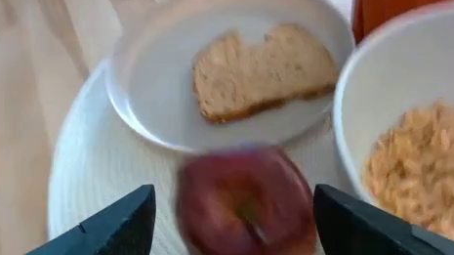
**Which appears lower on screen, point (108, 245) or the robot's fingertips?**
point (108, 245)

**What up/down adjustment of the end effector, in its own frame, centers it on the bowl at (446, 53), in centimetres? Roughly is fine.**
4 centimetres up

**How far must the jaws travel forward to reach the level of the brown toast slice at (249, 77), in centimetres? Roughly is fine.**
14 centimetres

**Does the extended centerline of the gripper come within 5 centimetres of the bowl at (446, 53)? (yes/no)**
no

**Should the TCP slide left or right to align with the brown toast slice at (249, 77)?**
right

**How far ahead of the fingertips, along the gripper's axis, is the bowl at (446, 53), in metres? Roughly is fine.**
0.08 metres

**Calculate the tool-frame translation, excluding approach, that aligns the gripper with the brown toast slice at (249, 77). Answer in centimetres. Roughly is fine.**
2 centimetres to the right, 2 centimetres up

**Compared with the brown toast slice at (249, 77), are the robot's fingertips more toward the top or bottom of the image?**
bottom

